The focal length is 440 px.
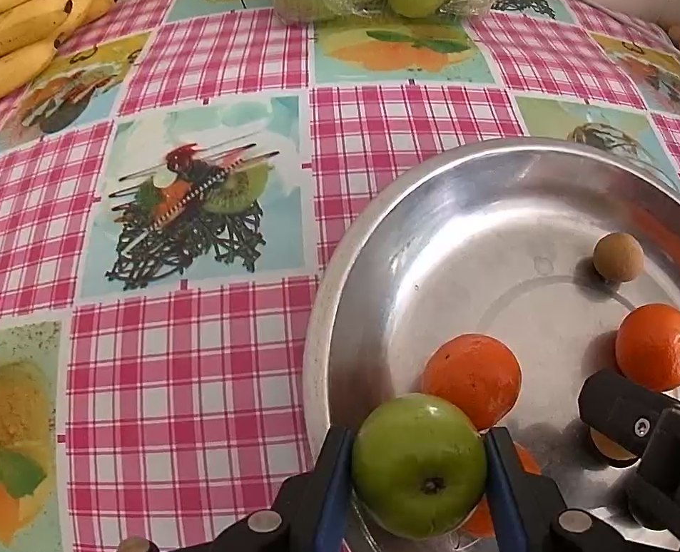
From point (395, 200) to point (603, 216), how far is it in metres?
0.12

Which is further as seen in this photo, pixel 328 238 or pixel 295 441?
pixel 328 238

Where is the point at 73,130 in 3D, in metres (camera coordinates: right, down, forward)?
(-0.180, -0.100, 0.242)

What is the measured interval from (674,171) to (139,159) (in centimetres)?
34.1

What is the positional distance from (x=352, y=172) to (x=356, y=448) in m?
0.15

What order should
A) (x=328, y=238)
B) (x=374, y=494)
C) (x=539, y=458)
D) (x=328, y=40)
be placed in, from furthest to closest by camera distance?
(x=328, y=40)
(x=328, y=238)
(x=539, y=458)
(x=374, y=494)

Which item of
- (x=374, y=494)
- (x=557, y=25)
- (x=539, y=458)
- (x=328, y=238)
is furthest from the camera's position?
(x=557, y=25)

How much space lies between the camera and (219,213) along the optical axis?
0.21 metres

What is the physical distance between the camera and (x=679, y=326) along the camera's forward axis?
0.14 m

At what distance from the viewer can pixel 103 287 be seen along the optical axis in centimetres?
19.2

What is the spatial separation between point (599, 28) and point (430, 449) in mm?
432

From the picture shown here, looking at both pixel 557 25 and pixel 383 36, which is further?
pixel 557 25

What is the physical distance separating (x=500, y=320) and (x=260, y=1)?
0.32 meters

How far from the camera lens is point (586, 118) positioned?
24.8cm

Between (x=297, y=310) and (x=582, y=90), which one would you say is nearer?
(x=297, y=310)

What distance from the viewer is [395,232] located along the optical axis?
0.569 feet

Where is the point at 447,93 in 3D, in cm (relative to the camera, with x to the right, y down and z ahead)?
(6.2, -11.5, 24.9)

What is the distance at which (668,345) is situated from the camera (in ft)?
0.46

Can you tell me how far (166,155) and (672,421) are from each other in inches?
9.82

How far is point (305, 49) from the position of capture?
0.27 metres

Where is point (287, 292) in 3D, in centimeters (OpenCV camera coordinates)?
(-2.3, 0.7, 18.8)

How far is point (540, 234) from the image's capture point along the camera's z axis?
200 millimetres

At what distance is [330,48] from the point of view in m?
0.27
